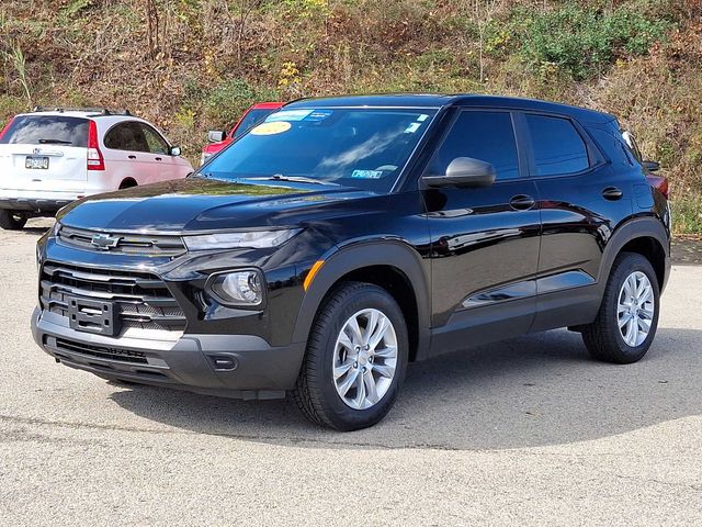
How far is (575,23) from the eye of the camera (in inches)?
983

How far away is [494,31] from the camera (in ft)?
86.4

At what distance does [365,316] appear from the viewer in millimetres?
5828

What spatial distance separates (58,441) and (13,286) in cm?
576

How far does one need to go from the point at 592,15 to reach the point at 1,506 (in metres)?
22.6

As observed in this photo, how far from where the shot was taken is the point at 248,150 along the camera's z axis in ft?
23.2

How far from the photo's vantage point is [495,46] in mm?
26000

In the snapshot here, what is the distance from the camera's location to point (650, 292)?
318 inches

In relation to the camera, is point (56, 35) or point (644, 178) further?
point (56, 35)

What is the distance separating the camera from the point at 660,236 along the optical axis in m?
8.13

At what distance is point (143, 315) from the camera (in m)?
5.46

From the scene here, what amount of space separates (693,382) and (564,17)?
19.1 m

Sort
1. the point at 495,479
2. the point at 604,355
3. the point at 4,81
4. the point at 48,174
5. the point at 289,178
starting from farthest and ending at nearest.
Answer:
the point at 4,81 → the point at 48,174 → the point at 604,355 → the point at 289,178 → the point at 495,479

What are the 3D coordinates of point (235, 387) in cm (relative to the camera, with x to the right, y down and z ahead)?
(-56, 60, 546)

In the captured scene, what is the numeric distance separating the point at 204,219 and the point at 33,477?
4.72 feet

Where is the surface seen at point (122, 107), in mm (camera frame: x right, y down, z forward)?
(-5294, -3618, 25891)

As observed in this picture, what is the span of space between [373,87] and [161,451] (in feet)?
66.7

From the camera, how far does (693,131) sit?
67.7 ft

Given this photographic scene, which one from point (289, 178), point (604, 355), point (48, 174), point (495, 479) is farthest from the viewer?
point (48, 174)

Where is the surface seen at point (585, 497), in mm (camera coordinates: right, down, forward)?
(1018, 1018, 4859)

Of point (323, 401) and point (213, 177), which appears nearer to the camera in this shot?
point (323, 401)

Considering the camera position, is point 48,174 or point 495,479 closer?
point 495,479

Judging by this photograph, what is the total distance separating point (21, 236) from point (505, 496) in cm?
1217
